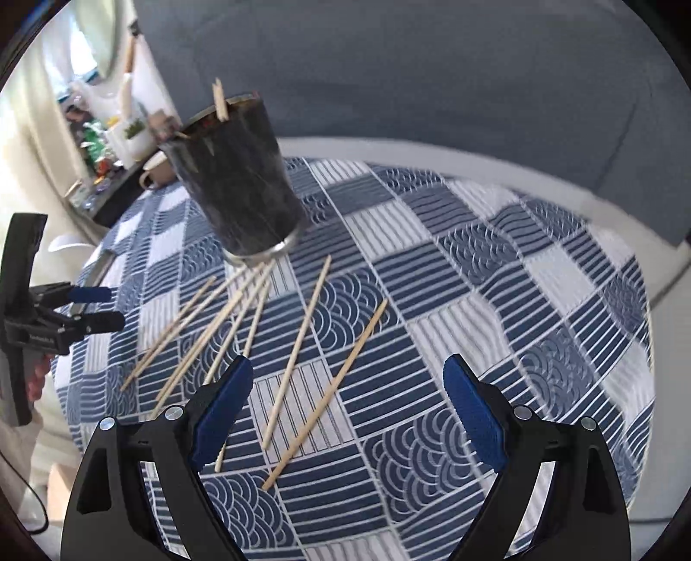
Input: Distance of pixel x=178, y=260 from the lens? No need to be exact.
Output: Looks like 322mm.
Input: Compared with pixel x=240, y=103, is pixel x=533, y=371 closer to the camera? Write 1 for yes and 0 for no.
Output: 1
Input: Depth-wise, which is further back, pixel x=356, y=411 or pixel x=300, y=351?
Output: I'd go with pixel x=300, y=351.
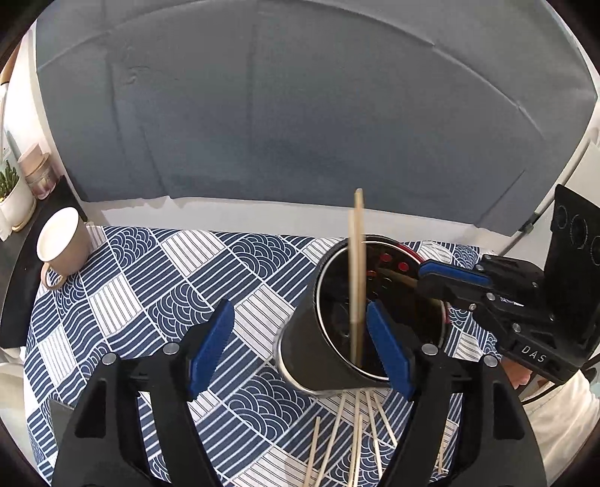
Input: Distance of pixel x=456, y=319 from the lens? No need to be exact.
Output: Looks like 315mm.
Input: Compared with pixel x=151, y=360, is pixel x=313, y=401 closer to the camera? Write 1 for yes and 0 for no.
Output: 0
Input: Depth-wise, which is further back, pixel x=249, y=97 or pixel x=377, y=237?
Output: I'd go with pixel x=249, y=97.
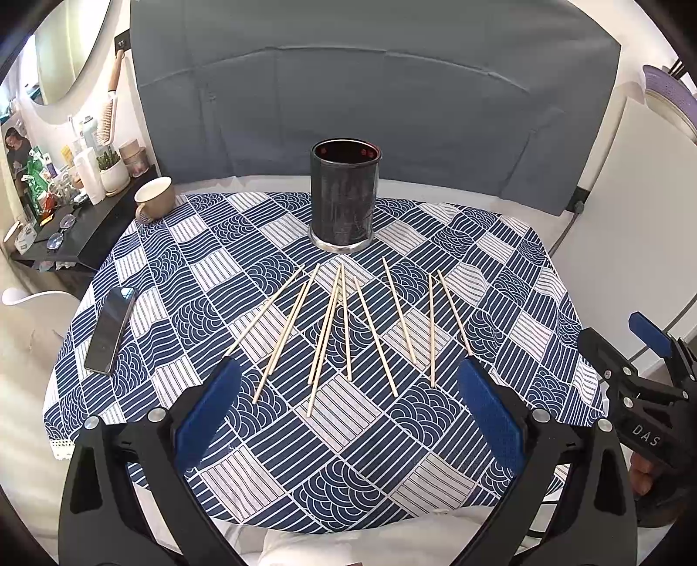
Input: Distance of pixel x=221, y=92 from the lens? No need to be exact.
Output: Looks like 419mm.
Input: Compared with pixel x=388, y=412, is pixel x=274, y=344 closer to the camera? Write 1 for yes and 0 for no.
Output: 0
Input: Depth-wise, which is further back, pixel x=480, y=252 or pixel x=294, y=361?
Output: I'd go with pixel x=480, y=252.
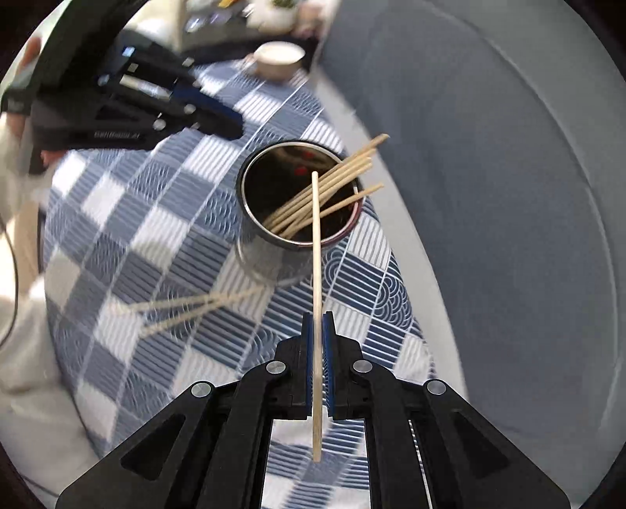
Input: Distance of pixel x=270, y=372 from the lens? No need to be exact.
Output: Looks like 75mm.
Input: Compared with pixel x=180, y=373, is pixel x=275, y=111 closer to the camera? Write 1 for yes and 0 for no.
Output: 0
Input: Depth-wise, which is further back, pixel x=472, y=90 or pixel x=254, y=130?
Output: I'd go with pixel x=254, y=130.
